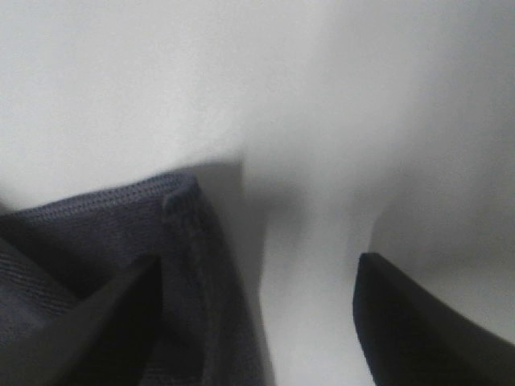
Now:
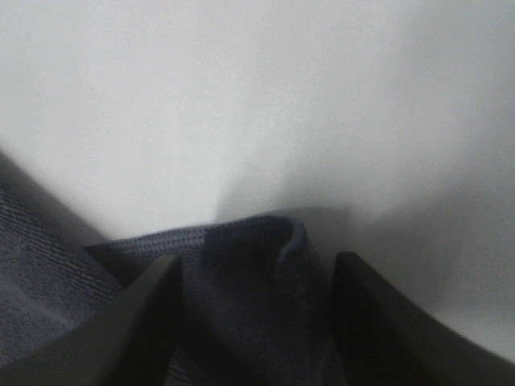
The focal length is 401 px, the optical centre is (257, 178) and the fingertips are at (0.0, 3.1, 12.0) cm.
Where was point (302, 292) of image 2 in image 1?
[193, 236]
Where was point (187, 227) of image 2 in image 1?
[91, 192]
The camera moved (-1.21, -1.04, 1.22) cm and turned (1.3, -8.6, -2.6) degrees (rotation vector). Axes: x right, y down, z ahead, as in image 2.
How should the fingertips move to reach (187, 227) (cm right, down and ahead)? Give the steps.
In image 1: (91, 192)
Lens distortion: small
Without the rotation = (91, 192) rotated by (-1.3, 8.6, 2.6) degrees = (157, 194)
Shift in y = 194 - 227 = -33 px
Pixels from centre = 194 - 178 = 16 px
Depth = (focal length * move down - pixels from centre * move ahead) / shift = (401 * (-1.04) - 16 * 1.22) / (-33) = (-417.04 - 19.52) / (-33) = -436.56 / (-33) = 13.2 cm
Right of the camera = (x - centre x) * depth / focal length = (187 - 257) * 13.2 / 401 = -2.3 cm
Down from the camera = (y - centre y) * depth / focal length = (227 - 178) * 13.2 / 401 = 1.6 cm
Offset = (right, down, depth) - fingertips = (-2.3, 1.6, 13.2) - (0.0, 3.1, 12.0) = (-2.3, -1.5, 1.2) cm
Between the fingers? no
